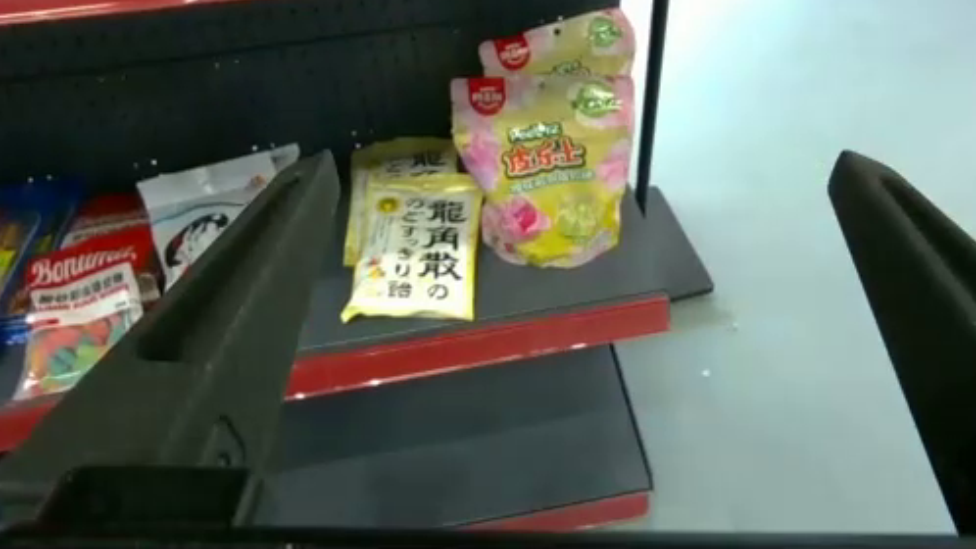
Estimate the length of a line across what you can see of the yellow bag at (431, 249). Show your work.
Real size ≈ 12.0 cm
Edges: (362, 245), (475, 252)
Apparent size = √((475 − 362)² + (252 − 245)²) = 113 px
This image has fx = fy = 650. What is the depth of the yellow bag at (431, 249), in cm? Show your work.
Distance = focal length × real size ÷ apparent size = 650 × 12.0 ÷ 113 = 69.0 cm
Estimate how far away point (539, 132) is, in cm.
61.0
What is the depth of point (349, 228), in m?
0.719
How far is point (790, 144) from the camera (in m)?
1.617
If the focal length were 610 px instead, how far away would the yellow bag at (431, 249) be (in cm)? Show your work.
Distance = focal length × real size ÷ apparent size = 610 × 12.0 ÷ 113 = 64.8 cm
